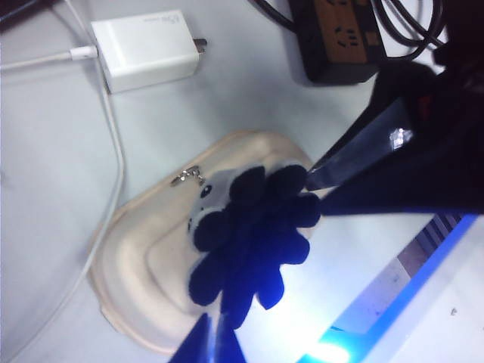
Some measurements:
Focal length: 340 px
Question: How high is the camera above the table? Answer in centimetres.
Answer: approx. 26 cm

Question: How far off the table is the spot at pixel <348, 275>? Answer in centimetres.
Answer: approx. 0 cm

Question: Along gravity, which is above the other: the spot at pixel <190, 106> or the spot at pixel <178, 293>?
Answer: the spot at pixel <178, 293>

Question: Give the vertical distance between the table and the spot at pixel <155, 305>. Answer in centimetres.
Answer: approx. 5 cm

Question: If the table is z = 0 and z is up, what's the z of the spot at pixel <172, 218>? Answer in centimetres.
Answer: approx. 5 cm

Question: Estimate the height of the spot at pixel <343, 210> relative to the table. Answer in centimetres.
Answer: approx. 12 cm

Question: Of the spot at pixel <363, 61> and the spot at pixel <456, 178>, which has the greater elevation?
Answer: the spot at pixel <456, 178>

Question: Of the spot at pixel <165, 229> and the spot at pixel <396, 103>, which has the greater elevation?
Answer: the spot at pixel <396, 103>

